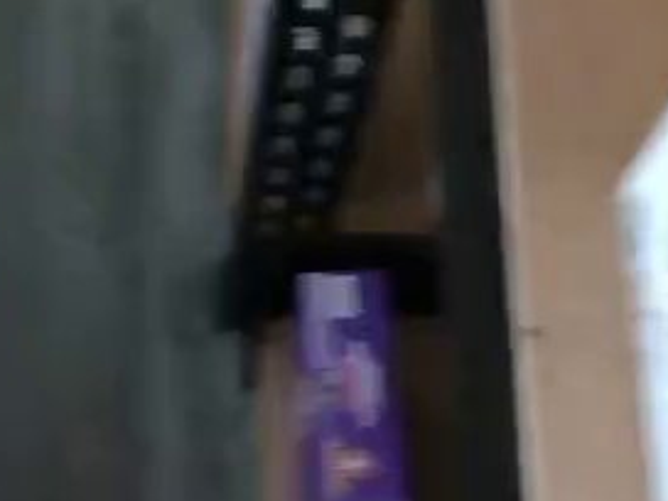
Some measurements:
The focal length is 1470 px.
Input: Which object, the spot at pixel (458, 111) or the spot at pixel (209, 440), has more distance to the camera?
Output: Farther: the spot at pixel (209, 440)
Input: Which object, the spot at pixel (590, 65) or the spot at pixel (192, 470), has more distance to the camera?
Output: Farther: the spot at pixel (192, 470)
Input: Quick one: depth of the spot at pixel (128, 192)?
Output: About 119.6 centimeters from the camera.
